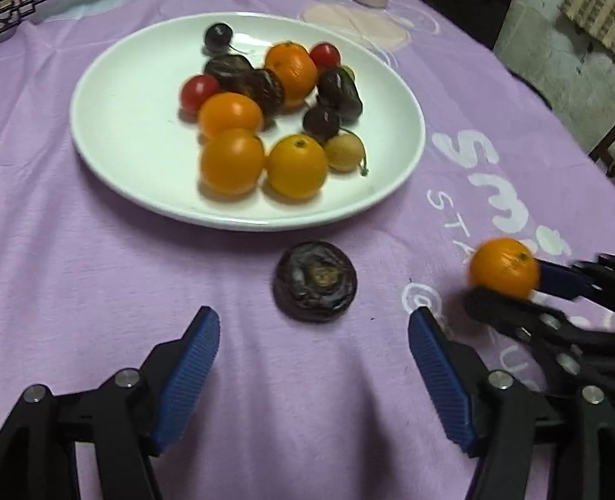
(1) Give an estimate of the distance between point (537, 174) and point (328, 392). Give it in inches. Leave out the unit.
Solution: 11.6
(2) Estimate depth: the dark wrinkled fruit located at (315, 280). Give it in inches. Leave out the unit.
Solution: 6.3
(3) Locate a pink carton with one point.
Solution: pink carton not found
